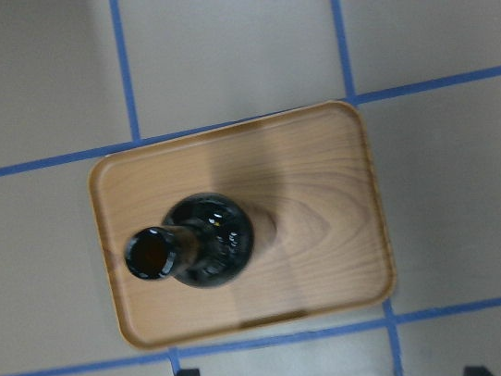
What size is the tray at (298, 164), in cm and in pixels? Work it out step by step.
Actual size ≈ 31.5 cm
Edge pixels: (103, 257), (378, 197)
Size in the image = sqrt((378 - 103)^2 + (257 - 197)^2) = 281 px
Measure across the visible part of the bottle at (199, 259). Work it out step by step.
Actual size ≈ 6.5 cm
Edge pixels: (167, 214), (218, 284)
Size in the image = sqrt((218 - 167)^2 + (284 - 214)^2) = 87 px
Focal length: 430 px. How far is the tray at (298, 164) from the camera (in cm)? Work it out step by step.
Depth = focal length * actual size / size in the image = 430 * 31.5 / 281 = 48.2 cm
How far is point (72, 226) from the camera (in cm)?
49.1
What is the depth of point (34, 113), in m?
0.493
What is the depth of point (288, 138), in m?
0.471
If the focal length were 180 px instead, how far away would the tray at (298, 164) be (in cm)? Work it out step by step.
Depth = focal length * actual size / size in the image = 180 * 31.5 / 281 = 20.2 cm
